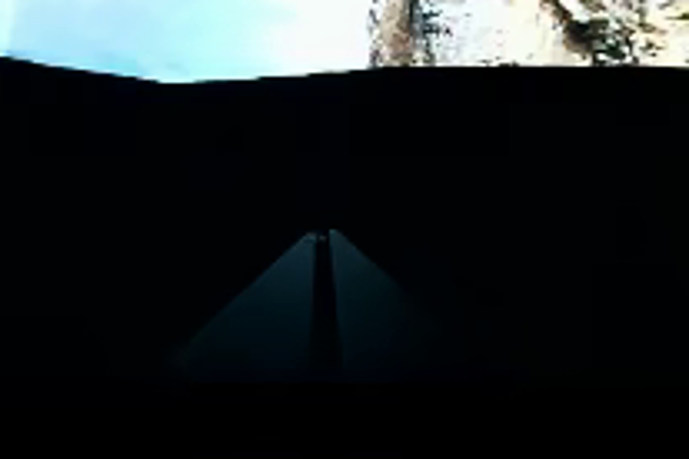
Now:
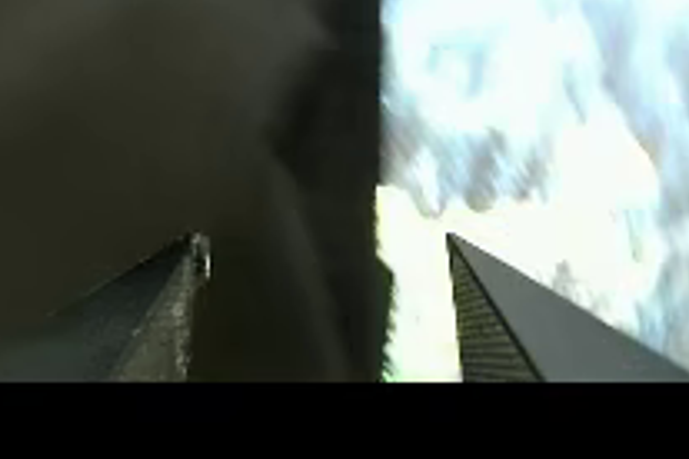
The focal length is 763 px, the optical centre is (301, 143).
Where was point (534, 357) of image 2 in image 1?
on the gripper
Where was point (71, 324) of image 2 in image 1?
on the gripper
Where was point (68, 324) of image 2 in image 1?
on the gripper
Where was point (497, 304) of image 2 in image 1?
on the gripper
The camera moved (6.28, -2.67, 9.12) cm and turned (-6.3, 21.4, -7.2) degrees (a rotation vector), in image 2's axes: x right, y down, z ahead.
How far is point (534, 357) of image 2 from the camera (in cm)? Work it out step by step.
In image 1: it moves with the camera, so can't triangulate
Estimated depth ≈ 13.9 cm
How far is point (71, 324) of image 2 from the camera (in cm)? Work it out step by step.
In image 1: it moves with the camera, so can't triangulate
Estimated depth ≈ 14.2 cm
